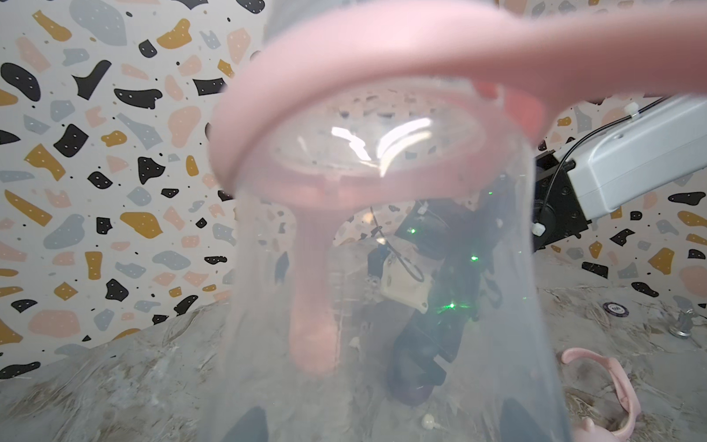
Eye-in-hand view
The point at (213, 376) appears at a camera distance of 0.472 metres.
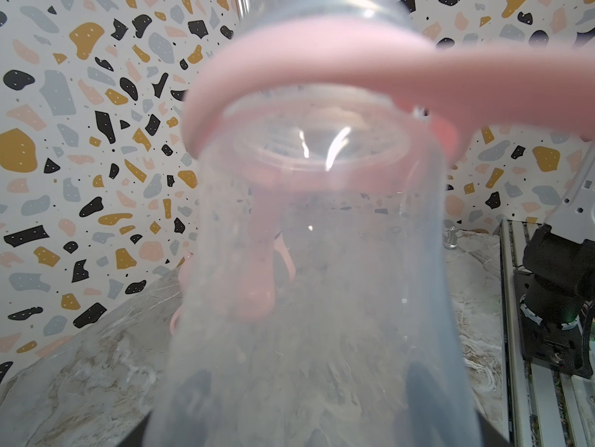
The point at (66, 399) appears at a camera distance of 0.387 metres.
